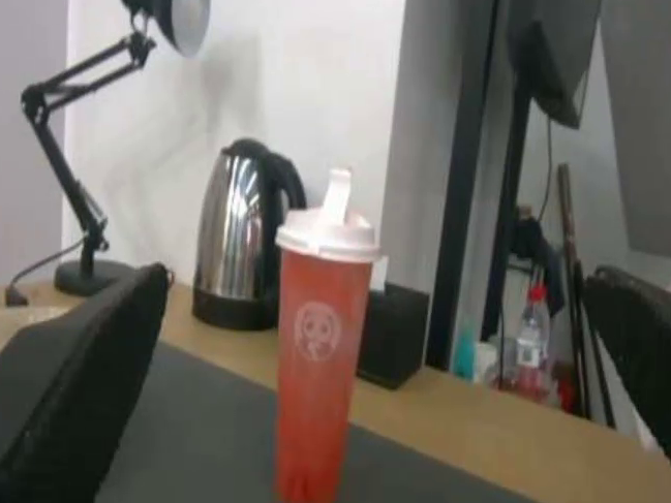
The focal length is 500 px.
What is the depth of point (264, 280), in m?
0.854
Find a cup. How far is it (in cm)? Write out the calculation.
Location: (317, 374)
Edge pixels: (278, 342), (359, 342)
Apparent size = 359 - 278 = 81 px
Physical size ≈ 6.8 cm
Depth = focal length × physical size / apparent size = 500 × 6.8 / 81 = 42.0 cm
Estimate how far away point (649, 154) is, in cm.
163.7
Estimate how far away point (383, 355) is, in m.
0.724
